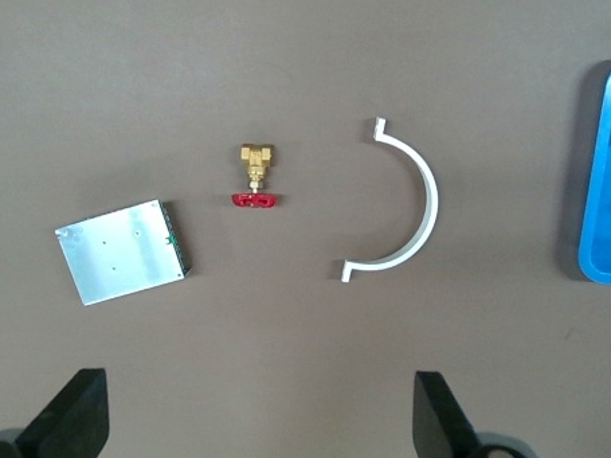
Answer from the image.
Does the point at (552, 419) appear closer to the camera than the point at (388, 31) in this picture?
No
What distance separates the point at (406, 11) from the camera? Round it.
58 cm
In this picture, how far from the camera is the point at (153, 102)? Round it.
61 cm
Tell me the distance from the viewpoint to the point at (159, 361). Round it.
68 cm
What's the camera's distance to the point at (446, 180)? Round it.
63 cm
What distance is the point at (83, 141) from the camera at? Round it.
62 cm
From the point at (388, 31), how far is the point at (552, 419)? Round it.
54 cm
